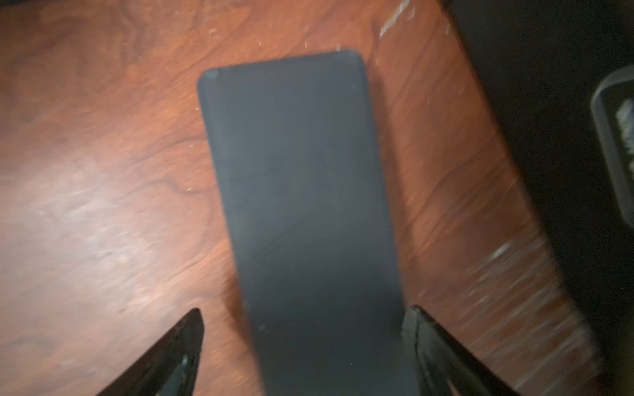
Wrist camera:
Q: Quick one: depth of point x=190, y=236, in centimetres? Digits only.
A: 10.8
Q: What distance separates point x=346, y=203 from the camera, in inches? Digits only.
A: 4.1
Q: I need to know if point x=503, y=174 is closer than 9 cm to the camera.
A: no
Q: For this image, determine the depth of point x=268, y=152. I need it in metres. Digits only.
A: 0.099
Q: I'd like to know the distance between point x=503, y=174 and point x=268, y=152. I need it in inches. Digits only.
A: 5.1
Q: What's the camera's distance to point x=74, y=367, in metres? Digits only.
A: 0.104
